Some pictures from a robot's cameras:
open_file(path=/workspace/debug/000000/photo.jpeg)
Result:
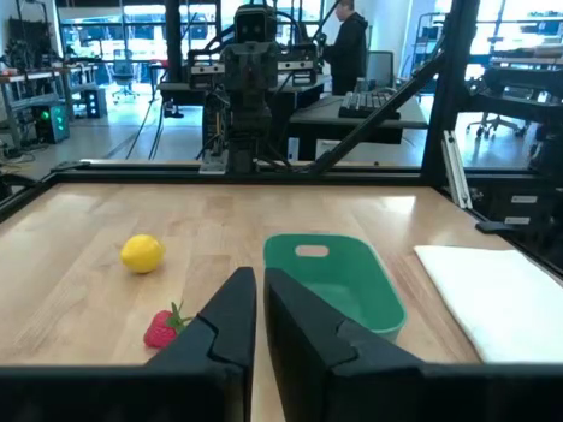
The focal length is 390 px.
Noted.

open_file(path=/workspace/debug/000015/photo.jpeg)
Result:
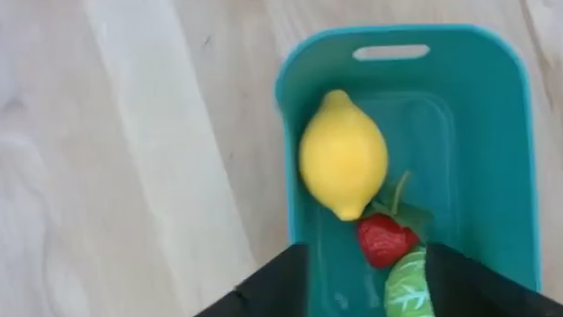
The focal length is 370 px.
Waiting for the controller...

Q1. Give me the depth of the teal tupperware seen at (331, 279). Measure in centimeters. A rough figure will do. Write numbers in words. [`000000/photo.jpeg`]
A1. thirty-nine centimetres

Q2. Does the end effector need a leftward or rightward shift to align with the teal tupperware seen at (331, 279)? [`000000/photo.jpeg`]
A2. right

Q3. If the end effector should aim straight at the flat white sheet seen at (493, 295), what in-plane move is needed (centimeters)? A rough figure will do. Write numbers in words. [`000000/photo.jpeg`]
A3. right: twenty-five centimetres, down: fifteen centimetres

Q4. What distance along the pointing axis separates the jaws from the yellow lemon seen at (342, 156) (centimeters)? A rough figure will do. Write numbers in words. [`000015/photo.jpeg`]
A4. six centimetres

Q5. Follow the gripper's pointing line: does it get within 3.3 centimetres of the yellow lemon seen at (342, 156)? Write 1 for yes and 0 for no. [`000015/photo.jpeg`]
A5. 1

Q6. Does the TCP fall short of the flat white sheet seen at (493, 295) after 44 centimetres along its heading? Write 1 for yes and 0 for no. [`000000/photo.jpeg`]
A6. 0

